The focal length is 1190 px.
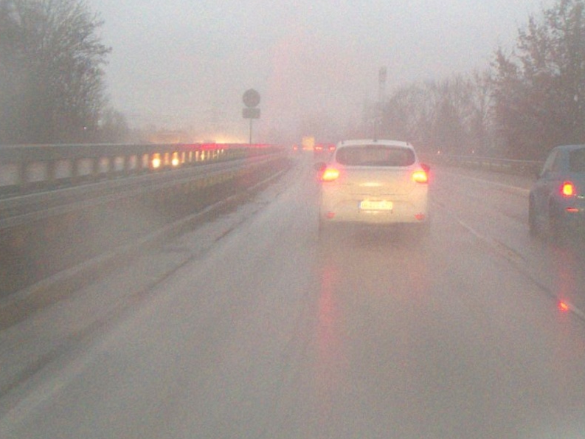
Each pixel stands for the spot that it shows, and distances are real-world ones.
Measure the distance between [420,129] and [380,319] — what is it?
2.66 metres

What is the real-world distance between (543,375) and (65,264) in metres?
7.08

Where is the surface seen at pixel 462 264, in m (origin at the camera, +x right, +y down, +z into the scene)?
(2.43, 0.62, 17.02)

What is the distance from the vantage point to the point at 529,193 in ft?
58.7

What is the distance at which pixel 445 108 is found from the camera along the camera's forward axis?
55.5ft

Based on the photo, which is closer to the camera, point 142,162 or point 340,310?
point 340,310

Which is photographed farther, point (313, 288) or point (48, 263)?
point (313, 288)

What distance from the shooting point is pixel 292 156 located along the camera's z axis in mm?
16990

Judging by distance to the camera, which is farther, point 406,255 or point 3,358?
point 406,255

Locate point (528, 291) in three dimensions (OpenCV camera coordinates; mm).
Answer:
(3569, 1041, 17917)

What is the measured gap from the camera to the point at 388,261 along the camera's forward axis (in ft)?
55.8

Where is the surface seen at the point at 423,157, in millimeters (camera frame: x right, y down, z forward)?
(1886, -847, 17079)

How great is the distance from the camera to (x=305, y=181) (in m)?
17.1

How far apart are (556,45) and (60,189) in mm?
7451

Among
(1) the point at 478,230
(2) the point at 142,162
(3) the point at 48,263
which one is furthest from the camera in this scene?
(2) the point at 142,162

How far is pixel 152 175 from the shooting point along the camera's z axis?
79.8ft

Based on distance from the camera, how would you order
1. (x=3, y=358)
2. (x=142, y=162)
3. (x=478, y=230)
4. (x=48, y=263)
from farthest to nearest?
(x=142, y=162)
(x=478, y=230)
(x=48, y=263)
(x=3, y=358)

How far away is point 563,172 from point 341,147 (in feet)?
11.4

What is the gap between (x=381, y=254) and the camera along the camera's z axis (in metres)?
17.0

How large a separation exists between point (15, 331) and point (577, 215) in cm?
1025

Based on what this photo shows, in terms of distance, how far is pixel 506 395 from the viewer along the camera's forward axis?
7.21 meters

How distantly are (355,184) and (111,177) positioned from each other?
4969 millimetres

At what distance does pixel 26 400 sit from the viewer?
23.9 feet
